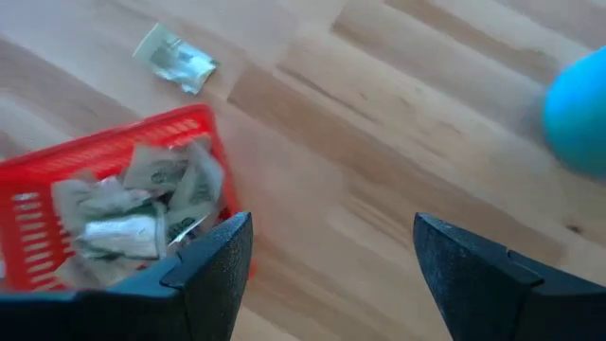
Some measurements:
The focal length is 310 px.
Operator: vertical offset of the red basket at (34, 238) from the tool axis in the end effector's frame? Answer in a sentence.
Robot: For the arm to point straight at the red basket at (34, 238), its up/down shift in gripper coordinates is 0.062 metres down.
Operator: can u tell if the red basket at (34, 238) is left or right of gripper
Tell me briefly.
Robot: Looks like left.
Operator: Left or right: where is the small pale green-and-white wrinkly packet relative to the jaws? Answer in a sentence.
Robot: Pretty sure it's left.
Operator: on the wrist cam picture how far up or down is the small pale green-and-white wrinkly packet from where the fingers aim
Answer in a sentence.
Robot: The small pale green-and-white wrinkly packet is 0.051 metres up.
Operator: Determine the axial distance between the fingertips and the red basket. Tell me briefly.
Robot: About 0.085 metres, forward only.
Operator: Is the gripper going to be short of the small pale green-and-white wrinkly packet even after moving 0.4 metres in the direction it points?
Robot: no
